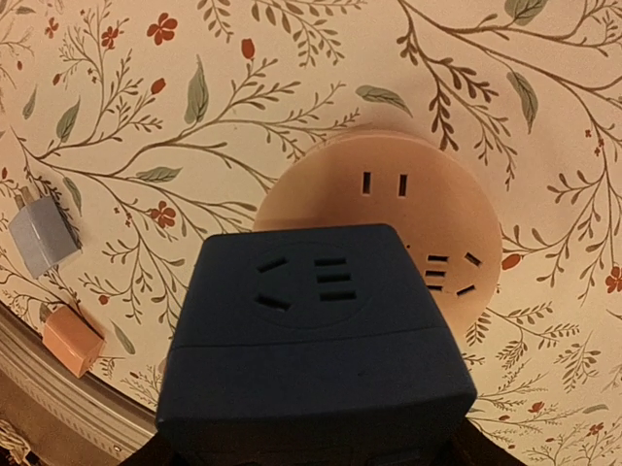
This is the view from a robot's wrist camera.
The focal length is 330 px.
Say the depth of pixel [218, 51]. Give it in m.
0.131 metres
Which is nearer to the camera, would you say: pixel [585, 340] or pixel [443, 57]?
pixel [443, 57]
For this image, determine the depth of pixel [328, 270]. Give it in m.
0.079 metres
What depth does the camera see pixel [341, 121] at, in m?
0.134 metres
